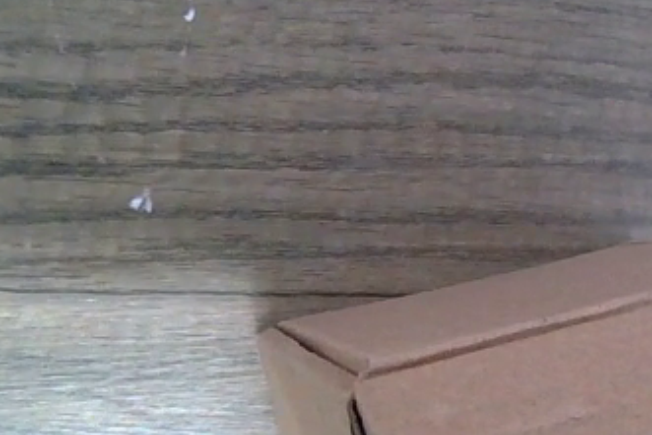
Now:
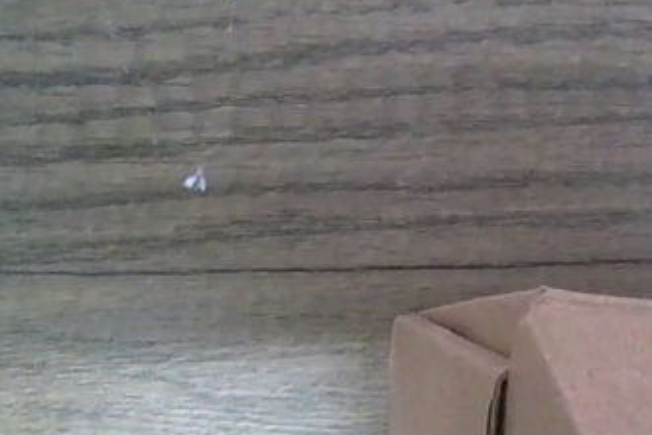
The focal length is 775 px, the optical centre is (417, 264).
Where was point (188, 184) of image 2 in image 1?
[134, 204]
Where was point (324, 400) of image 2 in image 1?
[259, 418]
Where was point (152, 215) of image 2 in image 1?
[96, 234]
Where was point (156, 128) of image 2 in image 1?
[103, 147]
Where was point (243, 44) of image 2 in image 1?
[195, 69]
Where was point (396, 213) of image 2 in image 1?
[337, 242]
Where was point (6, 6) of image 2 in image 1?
out of view
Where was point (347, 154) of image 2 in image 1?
[293, 183]
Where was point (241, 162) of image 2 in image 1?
[188, 186]
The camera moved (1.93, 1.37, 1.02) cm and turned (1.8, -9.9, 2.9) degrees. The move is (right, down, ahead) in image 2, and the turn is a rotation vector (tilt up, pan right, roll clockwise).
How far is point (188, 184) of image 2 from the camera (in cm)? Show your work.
In image 1: (134, 204)
Lens distortion: small
With the camera's turn undone = (134, 204) rotated by (-1.8, 9.9, -2.9) degrees = (276, 241)
Disparity in x = 276 - 188 = 88 px
Pixels from centre = 276 - 417 = -141 px
Depth = (focal length * move right - pixels from centre * move ahead) / disparity = (775 * 1.93 - (-141) * 1.02) / 88 = (1495.75 - (-143.82)) / 88 = 1639.57 / 88 = 18.6 cm
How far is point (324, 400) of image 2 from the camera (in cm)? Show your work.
In image 1: (259, 418)
Lens distortion: small
With the camera's turn undone = (259, 418) rotated by (-1.8, 9.9, -2.9) degrees = (403, 445)
Disparity in x = 403 - 324 = 79 px
Pixels from centre = 403 - 417 = -14 px
Depth = (focal length * move right - pixels from centre * move ahead) / disparity = (775 * 1.93 - (-14) * 1.02) / 79 = (1495.75 - (-14.28)) / 79 = 1510.03 / 79 = 19.1 cm
